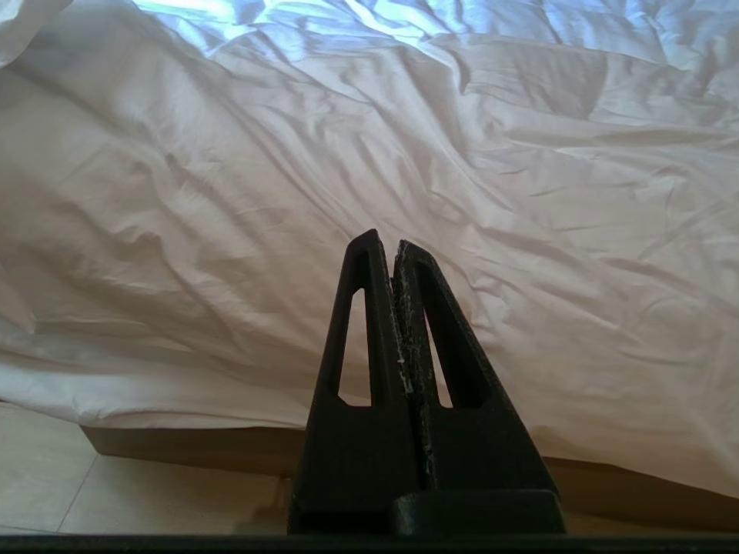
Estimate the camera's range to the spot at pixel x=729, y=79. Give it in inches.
about 23.9 in
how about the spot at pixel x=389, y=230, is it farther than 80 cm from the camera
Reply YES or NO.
NO
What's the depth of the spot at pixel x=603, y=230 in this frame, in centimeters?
about 40.3 cm
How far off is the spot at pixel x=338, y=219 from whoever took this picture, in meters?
about 0.391 m
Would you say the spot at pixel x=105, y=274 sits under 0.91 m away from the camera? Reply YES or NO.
YES
